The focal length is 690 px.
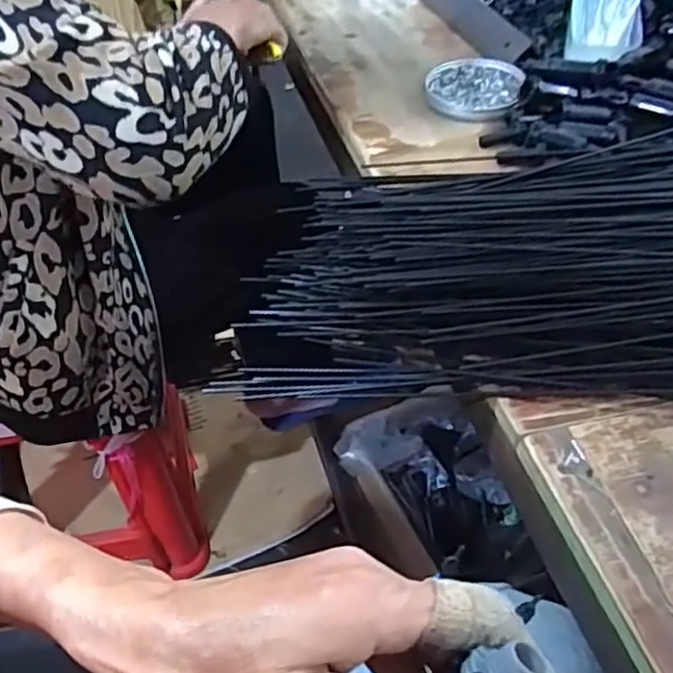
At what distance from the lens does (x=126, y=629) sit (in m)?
0.228

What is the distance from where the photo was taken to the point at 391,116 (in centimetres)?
67.2

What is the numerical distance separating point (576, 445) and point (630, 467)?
30 mm

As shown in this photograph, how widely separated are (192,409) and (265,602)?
112.2cm

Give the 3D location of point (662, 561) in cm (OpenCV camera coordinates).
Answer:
(16.8, 12.0, 38.7)

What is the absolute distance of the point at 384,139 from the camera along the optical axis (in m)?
0.647

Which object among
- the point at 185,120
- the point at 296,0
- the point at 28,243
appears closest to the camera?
the point at 185,120

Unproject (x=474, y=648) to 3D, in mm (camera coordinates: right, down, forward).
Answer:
(43, 100, 223)

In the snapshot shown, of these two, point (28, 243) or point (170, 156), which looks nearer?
point (170, 156)

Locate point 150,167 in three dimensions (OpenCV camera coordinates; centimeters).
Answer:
(-12.8, -11.5, 46.9)

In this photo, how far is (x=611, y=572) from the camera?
1.247ft

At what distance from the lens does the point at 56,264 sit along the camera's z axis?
61.9 cm

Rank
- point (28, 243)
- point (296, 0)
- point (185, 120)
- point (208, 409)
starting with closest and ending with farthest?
1. point (185, 120)
2. point (28, 243)
3. point (296, 0)
4. point (208, 409)

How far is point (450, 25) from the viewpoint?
2.573 feet

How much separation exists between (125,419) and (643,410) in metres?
0.530

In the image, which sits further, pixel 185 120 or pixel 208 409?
pixel 208 409

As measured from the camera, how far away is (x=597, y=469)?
42.4cm

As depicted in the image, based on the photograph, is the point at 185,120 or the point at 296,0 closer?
the point at 185,120

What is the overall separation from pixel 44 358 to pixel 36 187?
169 mm

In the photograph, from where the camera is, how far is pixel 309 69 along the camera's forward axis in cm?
73.2

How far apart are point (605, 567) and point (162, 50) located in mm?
429

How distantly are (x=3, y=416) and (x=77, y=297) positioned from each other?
7.17 inches

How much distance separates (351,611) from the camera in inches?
8.43
